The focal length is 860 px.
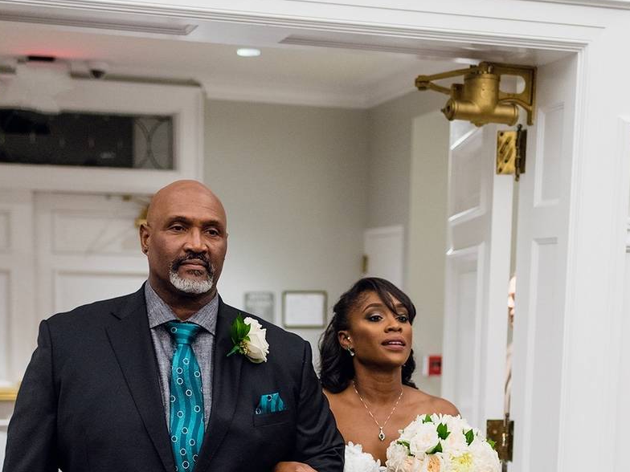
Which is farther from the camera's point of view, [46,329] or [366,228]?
[366,228]

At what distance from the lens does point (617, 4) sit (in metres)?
2.07

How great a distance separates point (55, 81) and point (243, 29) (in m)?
3.36

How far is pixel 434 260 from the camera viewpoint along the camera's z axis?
4.99 meters

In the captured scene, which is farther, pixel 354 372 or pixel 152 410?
pixel 354 372

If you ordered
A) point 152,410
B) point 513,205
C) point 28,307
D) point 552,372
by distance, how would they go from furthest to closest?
point 28,307 > point 513,205 > point 552,372 > point 152,410

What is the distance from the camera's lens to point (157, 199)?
186cm

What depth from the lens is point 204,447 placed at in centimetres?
178

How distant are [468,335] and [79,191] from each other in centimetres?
317

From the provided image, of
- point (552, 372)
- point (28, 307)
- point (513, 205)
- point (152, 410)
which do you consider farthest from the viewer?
point (28, 307)

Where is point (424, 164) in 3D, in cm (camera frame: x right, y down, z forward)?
(64, -41, 502)

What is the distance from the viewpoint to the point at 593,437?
2099 millimetres

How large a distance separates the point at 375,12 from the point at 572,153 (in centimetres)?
59

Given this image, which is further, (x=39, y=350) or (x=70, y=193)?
(x=70, y=193)

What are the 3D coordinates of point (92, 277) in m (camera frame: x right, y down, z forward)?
(-1.35, 0.25, 5.17)

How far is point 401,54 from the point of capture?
2121mm

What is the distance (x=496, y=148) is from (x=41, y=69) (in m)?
3.34

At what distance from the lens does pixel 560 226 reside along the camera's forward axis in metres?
2.11

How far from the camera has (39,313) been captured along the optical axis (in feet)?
16.5

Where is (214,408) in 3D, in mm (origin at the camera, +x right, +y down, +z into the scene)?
(-213, 364, 1811)

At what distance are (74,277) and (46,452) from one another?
11.6 feet

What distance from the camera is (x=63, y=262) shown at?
512 cm

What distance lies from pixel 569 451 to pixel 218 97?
151 inches
